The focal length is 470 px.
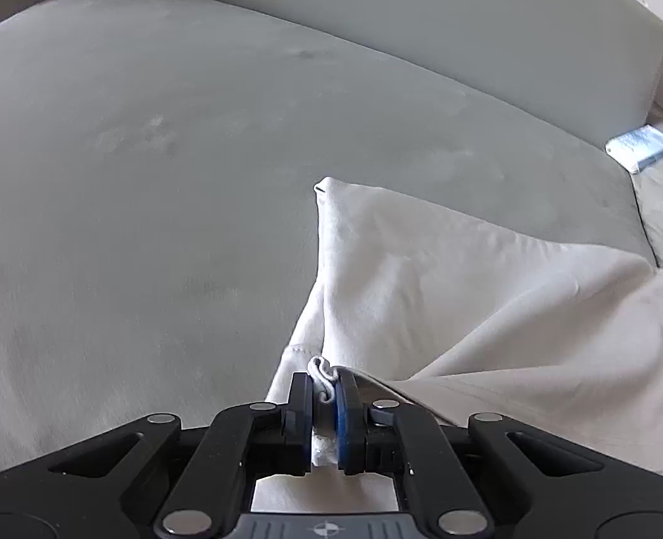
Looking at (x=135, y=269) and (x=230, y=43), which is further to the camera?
(x=230, y=43)

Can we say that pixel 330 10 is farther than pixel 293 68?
Yes

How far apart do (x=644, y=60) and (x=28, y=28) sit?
2.746 feet

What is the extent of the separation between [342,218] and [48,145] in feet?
0.69

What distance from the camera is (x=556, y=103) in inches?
23.97

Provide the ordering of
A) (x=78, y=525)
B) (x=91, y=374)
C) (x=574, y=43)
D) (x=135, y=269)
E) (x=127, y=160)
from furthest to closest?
(x=574, y=43)
(x=127, y=160)
(x=135, y=269)
(x=91, y=374)
(x=78, y=525)

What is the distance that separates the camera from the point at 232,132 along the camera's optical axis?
1.148 feet

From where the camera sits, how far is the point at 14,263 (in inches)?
8.11

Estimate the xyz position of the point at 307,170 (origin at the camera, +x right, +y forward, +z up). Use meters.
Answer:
(-0.018, 0.346, 0.074)

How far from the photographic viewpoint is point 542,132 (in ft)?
1.85

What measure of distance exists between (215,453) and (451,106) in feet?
1.68

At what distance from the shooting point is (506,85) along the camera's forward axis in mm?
607

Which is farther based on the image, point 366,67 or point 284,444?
point 366,67

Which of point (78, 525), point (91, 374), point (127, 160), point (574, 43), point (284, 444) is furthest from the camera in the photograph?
point (574, 43)

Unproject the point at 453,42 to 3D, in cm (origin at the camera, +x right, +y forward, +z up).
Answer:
(17.0, 58.7, 31.5)

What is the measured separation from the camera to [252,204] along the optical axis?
11.80 inches

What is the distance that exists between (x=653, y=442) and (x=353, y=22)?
1.957 feet

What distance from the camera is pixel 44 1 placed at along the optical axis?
1.491ft

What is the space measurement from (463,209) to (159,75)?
0.29m

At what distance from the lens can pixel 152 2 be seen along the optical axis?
0.49 metres

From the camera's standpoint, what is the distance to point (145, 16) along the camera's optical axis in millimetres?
457

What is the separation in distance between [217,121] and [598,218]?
1.333 ft

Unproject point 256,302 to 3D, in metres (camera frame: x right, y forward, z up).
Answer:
(-0.039, 0.242, -0.017)
